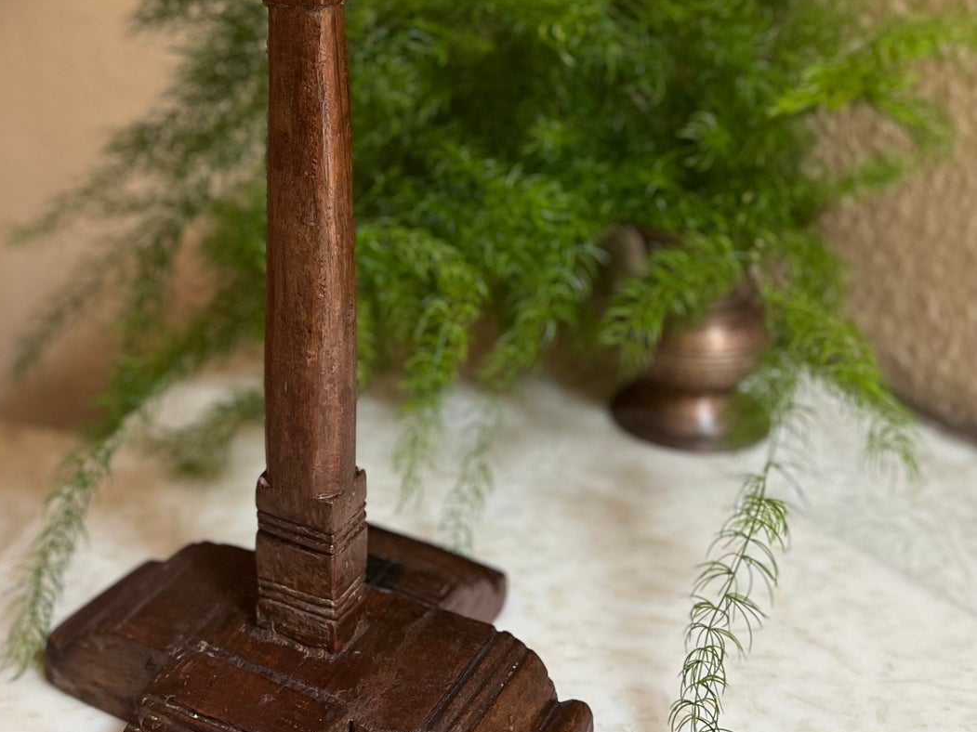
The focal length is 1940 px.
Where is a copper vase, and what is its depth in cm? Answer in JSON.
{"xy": [700, 378], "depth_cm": 106.5}
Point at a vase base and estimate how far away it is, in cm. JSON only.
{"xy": [687, 418], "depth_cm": 108.0}
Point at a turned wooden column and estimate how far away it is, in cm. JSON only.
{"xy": [311, 239], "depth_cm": 81.3}
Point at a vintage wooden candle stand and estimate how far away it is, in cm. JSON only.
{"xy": [315, 588], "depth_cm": 84.2}
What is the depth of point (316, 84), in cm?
79.8
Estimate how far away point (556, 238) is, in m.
0.988
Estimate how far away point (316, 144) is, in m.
0.804
